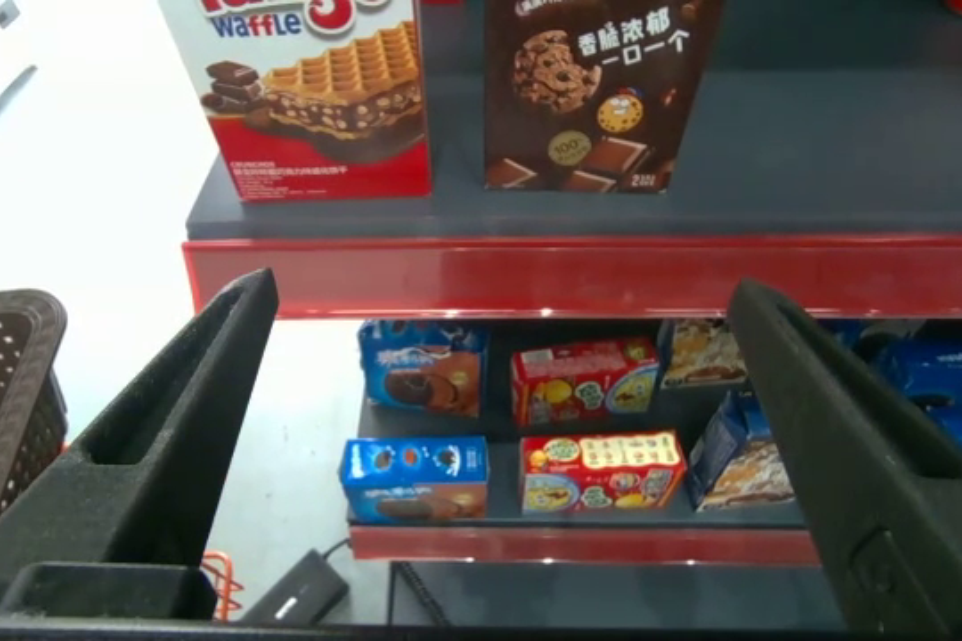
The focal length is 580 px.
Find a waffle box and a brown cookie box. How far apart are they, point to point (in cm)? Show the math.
Waffle box: pixel (303, 64), depth ~ 24.7 cm
Brown cookie box: pixel (549, 81), depth ~ 24.9 cm
Difference in the image plane ~ 10.6 cm
Depth difference = 24.9 - 24.7 = 0.2 cm
Distance = sqrt(difference in the image plane**2 + depth difference**2) = sqrt(10.6**2 + 0.2**2) = 10.6 cm
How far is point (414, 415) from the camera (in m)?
0.70
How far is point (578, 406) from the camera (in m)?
0.66
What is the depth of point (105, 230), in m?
1.82
